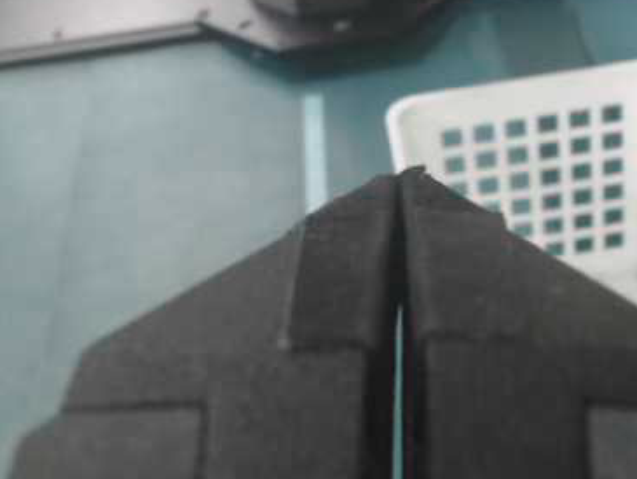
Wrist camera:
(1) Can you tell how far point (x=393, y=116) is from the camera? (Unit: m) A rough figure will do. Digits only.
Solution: 0.51
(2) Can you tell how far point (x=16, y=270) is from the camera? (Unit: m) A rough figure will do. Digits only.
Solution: 0.64
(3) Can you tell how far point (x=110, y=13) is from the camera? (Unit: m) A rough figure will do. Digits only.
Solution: 0.84
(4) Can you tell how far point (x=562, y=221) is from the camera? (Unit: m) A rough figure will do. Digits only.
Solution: 0.59
